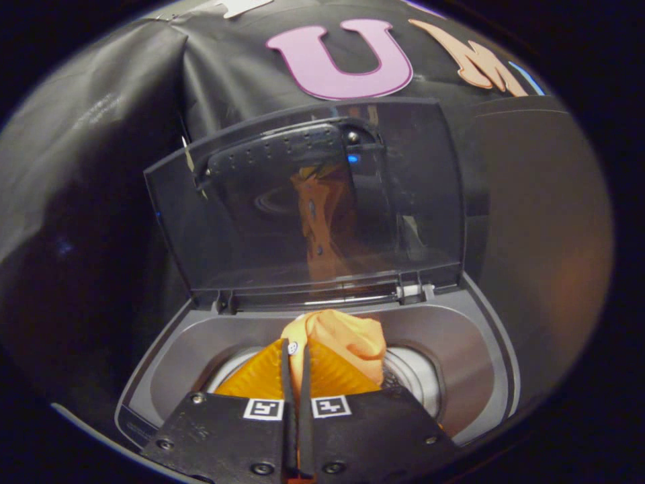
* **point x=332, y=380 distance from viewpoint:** 8.4 centimeters
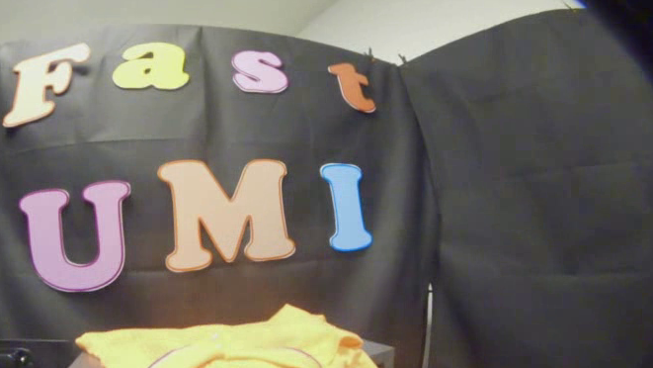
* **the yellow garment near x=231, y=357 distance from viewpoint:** 26.2 centimeters
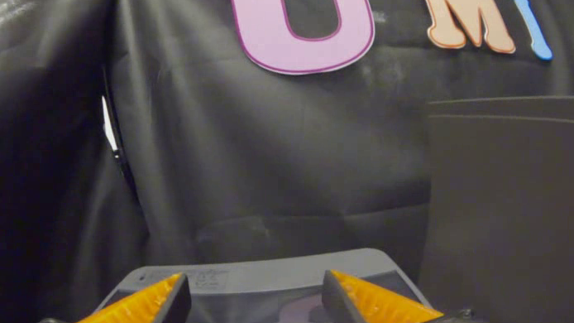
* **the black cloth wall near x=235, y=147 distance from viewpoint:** 50.9 centimeters
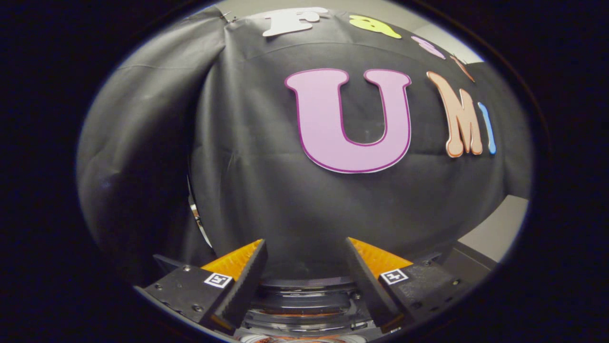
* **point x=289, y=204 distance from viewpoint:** 35.6 centimeters
